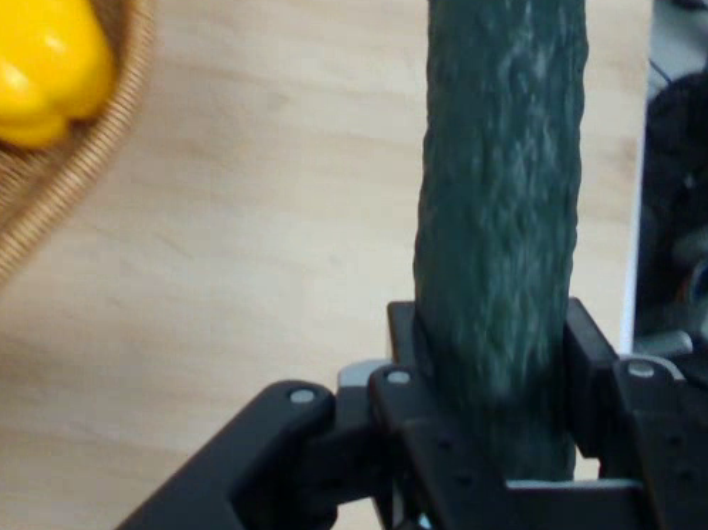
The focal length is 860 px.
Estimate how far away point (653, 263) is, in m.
0.874
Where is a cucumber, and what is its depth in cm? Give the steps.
Position in the image: (496, 233)
Edge pixels: (420, 190), (575, 195)
Span in the image = √((575 − 420)² + (195 − 190)²) = 155 px
Actual span ≈ 3.1 cm
Distance from the camera = focal length × actual span / span in the image = 860 × 3.1 / 155 = 17.2 cm
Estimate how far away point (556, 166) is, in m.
0.167
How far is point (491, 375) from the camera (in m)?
0.168
